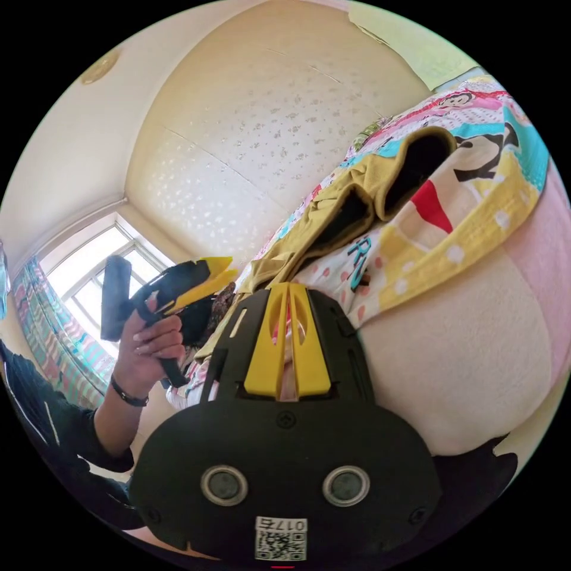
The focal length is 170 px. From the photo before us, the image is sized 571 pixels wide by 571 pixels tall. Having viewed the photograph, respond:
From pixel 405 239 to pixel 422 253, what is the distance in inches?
0.68

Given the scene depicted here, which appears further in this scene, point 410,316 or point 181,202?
point 181,202

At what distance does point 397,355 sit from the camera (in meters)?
0.068

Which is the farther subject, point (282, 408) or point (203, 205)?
point (203, 205)

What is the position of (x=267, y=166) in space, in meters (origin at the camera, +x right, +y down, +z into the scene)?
(-0.185, -1.282, 1.425)

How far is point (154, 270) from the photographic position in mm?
2082

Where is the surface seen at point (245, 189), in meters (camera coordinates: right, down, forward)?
(-0.452, -1.132, 1.624)

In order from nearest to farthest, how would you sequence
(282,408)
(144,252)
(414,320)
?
(282,408) → (414,320) → (144,252)

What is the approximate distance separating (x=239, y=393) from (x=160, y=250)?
278.0cm

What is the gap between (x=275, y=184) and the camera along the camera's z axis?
154.2 centimetres

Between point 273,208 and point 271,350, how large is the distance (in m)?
1.912

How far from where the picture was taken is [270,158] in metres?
1.369

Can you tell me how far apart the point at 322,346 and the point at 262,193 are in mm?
1919

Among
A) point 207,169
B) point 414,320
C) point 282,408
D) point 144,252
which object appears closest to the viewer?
point 282,408

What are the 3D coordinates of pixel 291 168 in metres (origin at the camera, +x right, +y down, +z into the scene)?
(0.058, -1.230, 1.410)

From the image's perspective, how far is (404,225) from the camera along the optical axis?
91 millimetres

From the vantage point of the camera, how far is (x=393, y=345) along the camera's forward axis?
0.235 ft

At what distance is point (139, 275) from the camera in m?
1.868

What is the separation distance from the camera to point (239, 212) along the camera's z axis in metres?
1.809

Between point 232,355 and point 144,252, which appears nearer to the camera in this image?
point 232,355

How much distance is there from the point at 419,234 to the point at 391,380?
9.1cm

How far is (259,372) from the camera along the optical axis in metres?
0.065

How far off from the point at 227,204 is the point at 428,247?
2118 millimetres
